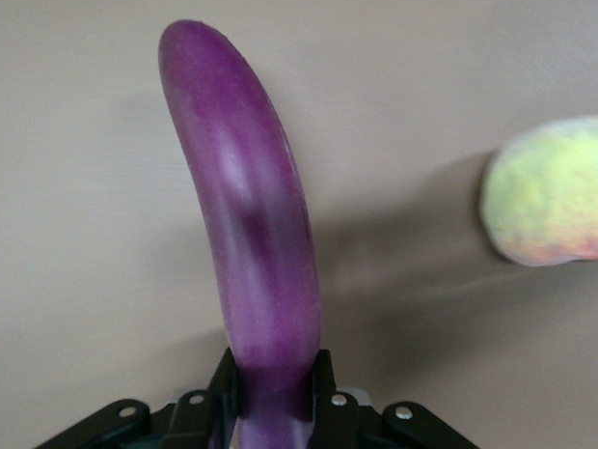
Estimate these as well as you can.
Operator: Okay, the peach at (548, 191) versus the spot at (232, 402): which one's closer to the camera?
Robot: The spot at (232, 402).
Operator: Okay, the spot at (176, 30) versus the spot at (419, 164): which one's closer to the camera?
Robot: The spot at (176, 30).
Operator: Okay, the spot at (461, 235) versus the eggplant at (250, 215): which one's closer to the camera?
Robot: The eggplant at (250, 215).
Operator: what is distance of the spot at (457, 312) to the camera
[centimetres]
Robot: 21.8 centimetres.
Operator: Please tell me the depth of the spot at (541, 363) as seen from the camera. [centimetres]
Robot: 22.3 centimetres.
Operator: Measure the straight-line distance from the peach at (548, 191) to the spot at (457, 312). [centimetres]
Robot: 9.0 centimetres.
